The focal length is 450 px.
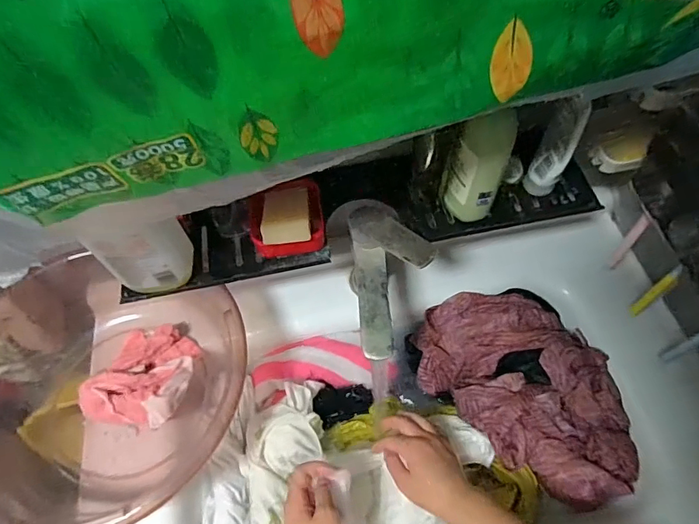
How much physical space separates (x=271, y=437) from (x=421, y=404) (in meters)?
0.214

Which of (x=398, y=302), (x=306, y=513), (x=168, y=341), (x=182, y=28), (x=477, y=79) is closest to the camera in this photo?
(x=182, y=28)

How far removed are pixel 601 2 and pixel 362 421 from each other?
54.3cm

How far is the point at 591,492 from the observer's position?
54.8 cm

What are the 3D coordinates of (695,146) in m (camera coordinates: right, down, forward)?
(0.312, -0.104, 0.408)

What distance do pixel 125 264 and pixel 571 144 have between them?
0.492 m

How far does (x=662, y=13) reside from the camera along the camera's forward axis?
26.1cm

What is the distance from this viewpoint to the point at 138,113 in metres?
0.234

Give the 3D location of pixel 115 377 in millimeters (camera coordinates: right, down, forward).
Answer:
(-289, 142, 558)

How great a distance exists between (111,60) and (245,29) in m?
0.062

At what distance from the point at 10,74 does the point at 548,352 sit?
61.9 centimetres

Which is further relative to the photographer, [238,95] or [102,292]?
[102,292]

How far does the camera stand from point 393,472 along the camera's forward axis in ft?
1.702

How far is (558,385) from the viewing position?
59.9 centimetres

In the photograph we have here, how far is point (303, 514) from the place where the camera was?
1.456 ft

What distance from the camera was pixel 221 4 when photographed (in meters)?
0.201

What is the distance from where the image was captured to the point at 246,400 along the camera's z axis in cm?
64.3

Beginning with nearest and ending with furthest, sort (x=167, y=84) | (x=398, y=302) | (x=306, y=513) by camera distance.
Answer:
(x=167, y=84) → (x=306, y=513) → (x=398, y=302)

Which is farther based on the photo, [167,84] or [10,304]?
[10,304]

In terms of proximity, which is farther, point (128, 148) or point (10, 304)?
point (10, 304)

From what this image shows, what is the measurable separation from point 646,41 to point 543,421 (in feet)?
1.473

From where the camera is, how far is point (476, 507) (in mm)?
459

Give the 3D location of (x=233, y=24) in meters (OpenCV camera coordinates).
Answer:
(-0.054, -0.110, 0.209)
